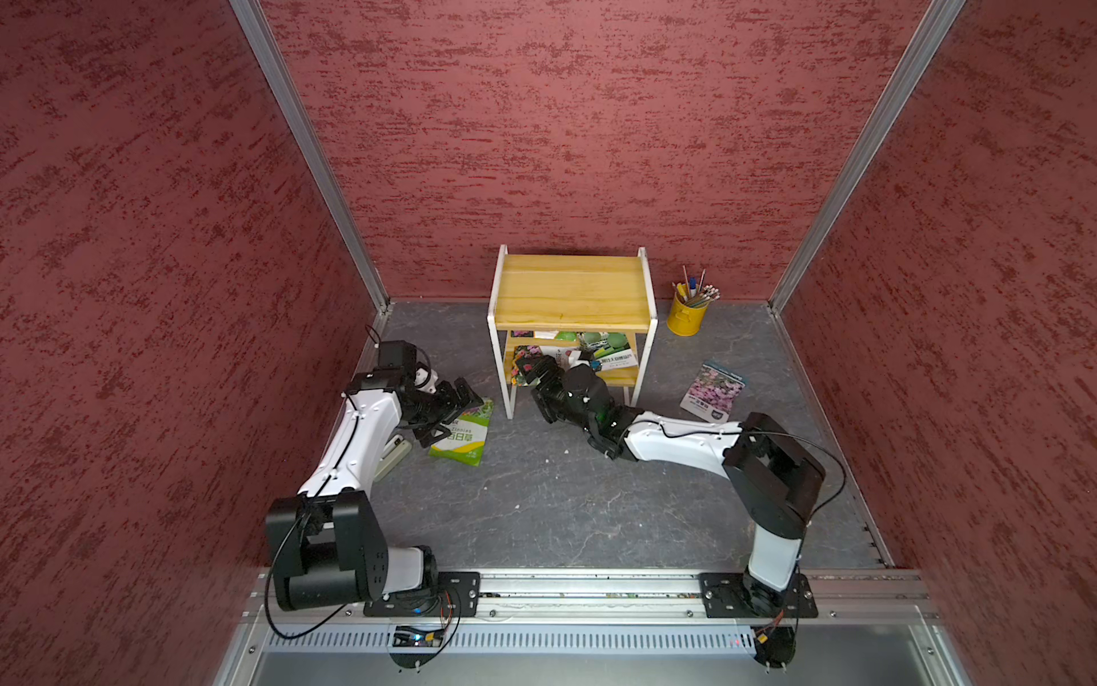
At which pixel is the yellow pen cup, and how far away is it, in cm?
(687, 315), 108.8 cm
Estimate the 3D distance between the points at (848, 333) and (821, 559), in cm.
50.8
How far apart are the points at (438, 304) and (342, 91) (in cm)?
56.4
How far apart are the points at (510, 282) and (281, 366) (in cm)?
49.0
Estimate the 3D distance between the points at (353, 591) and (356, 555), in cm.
4.2
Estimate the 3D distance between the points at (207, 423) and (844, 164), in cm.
134.5
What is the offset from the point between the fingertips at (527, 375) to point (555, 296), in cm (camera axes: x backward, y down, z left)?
8.2, -15.4, -6.0
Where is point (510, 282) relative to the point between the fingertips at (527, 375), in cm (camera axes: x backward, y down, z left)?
5.1, -18.5, 2.8
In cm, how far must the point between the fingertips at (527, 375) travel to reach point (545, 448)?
19.6
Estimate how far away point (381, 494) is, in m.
0.874
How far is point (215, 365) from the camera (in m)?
0.672
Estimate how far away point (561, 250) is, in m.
1.119
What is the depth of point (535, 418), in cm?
98.7
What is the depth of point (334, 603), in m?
0.427
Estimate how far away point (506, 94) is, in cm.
82.4
